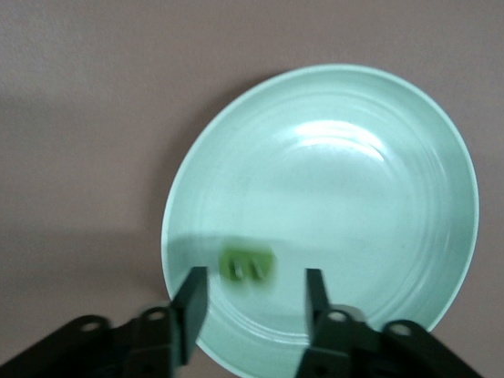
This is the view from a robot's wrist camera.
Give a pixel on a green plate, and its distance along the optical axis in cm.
411,214, 23.7 centimetres
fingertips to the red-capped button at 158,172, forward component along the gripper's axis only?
I can't see the red-capped button here.
